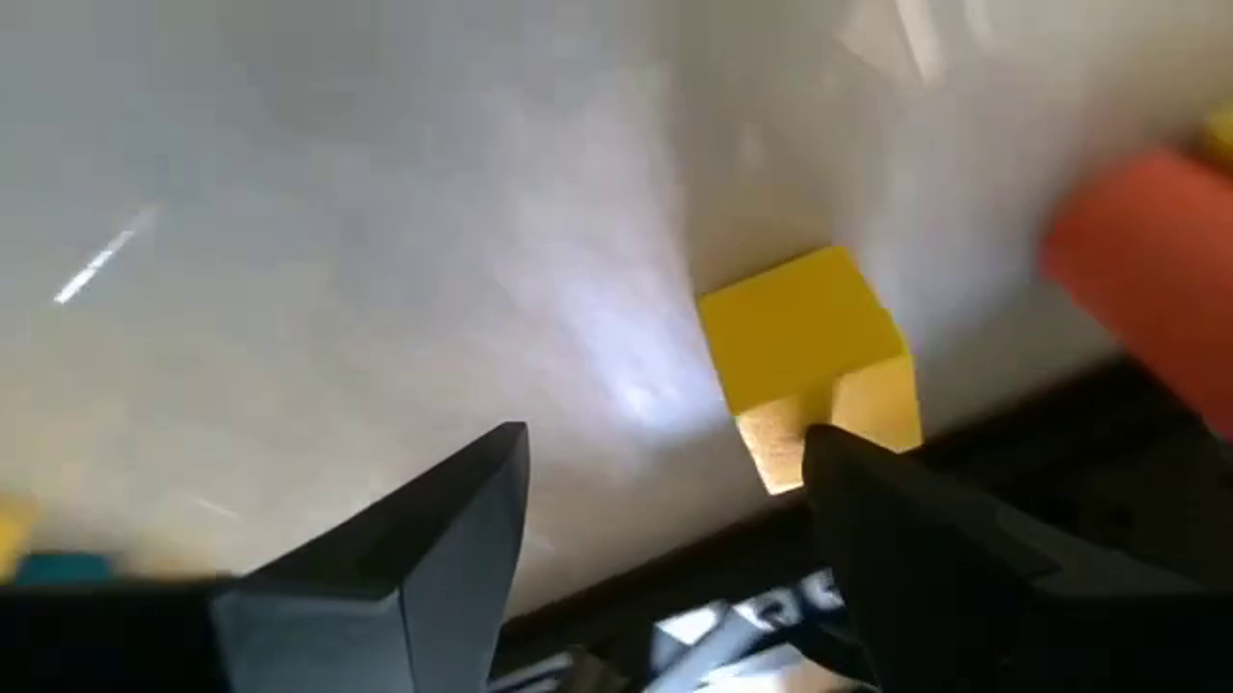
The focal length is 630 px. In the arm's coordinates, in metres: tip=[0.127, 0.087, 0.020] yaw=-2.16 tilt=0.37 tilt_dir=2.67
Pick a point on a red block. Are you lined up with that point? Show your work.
Red block: pixel (1156, 212)
Spot straight below the gripper: (654, 338)
Offset right in the image ~ 0.088 m
Offset up in the image ~ 0.031 m
Image right, in the arm's axes = (cos(yaw), sin(yaw)) = (cos(-2.16), sin(-2.16)) = (-0.556, -0.831)
Image up, in the arm's axes = (-sin(yaw), cos(yaw)) = (0.831, -0.556)
Move = offset right * image right + offset up * image up = 0.088 * (-0.556, -0.831) + 0.031 * (0.831, -0.556) = (-0.023, -0.090) m
Target = tip + move = (0.127, 0.087) + (-0.023, -0.090) = (0.104, -0.003) m
Length of the move = sqrt((-0.023)**2 + (-0.090)**2) = 0.093 m
Lined up (within 0.02 m)? 0.093 >= 0.02, so no
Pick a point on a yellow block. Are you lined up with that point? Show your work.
Yellow block: pixel (806, 362)
Spot straight below the gripper: (654, 338)
Offset right in the image ~ 0.023 m
Offset up in the image ~ 0.014 m (measured parallel to the ground, though from here the point appears below the landing spot)
Image right, in the arm's axes = (cos(yaw), sin(yaw)) = (cos(-2.16), sin(-2.16)) = (-0.556, -0.831)
Image up, in the arm's axes = (-sin(yaw), cos(yaw)) = (0.831, -0.556)
Move = offset right * image right + offset up * image up = 0.023 * (-0.556, -0.831) + 0.014 * (0.831, -0.556) = (-0.001, -0.027) m
Target = tip + move = (0.127, 0.087) + (-0.001, -0.027) = (0.126, 0.060) m
Length of the move = sqrt((-0.001)**2 + (-0.027)**2) = 0.027 m
Lined up (within 0.02 m)? 0.027 >= 0.02, so no
